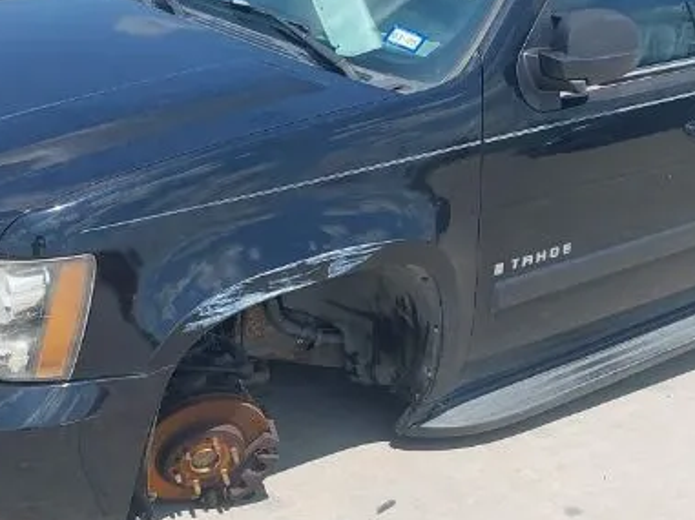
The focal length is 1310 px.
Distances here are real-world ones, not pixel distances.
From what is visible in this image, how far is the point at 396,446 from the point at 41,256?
1696mm

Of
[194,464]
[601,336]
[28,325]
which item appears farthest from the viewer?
[601,336]

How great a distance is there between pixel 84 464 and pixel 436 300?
1.13 m

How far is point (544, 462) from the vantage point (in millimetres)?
4234

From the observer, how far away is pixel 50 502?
3051 millimetres

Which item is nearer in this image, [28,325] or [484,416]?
[28,325]

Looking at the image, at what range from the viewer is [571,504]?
3.98 metres

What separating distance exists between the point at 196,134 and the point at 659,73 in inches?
68.7

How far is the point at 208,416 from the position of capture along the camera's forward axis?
3.54 metres

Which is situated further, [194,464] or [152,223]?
[194,464]

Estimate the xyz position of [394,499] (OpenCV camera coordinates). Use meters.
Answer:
(0.14, 0.71, 3.92)

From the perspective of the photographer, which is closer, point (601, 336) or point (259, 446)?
point (259, 446)

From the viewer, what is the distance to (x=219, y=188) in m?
3.11

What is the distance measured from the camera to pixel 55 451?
299 centimetres

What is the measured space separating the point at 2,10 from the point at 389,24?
1.26m

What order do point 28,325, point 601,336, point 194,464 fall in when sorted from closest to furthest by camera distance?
point 28,325, point 194,464, point 601,336

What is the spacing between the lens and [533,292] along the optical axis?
3964 millimetres

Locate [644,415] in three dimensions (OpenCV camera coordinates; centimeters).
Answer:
(105, 55, 465)

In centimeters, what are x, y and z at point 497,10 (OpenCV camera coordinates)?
(43, -72, 374)

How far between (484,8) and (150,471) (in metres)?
1.61

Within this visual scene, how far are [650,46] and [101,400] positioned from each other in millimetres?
2186

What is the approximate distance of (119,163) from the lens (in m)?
3.02

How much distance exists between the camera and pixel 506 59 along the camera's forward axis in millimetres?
3708
